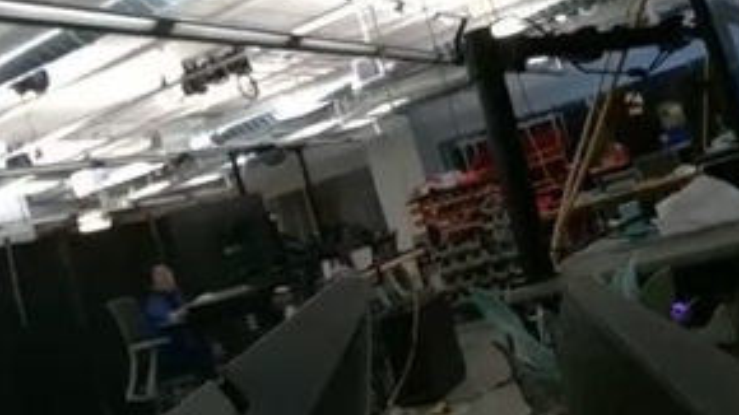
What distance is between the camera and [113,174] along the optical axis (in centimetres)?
505.5

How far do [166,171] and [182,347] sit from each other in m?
1.425

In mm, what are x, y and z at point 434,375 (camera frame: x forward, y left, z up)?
(3942, -309, -792)

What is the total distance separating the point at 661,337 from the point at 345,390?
1.30 inches

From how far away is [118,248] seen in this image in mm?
4117

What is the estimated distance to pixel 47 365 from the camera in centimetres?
392.2

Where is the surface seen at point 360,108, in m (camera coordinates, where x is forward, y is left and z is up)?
(5.227, 0.055, 0.634)

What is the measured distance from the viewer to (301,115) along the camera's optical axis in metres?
5.200

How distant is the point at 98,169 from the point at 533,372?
4785 mm

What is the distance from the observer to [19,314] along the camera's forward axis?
3.939 meters

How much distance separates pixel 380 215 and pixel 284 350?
500.7cm

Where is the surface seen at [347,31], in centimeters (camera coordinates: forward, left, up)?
(533.1, 13.9, 114.6)

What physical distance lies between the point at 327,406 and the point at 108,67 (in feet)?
17.393

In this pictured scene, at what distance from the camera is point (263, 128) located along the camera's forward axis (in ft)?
16.965

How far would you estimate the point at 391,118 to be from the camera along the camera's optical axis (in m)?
5.213

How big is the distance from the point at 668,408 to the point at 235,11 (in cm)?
513.9

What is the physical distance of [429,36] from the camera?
541.5cm

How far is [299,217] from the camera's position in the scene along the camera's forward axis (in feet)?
16.449
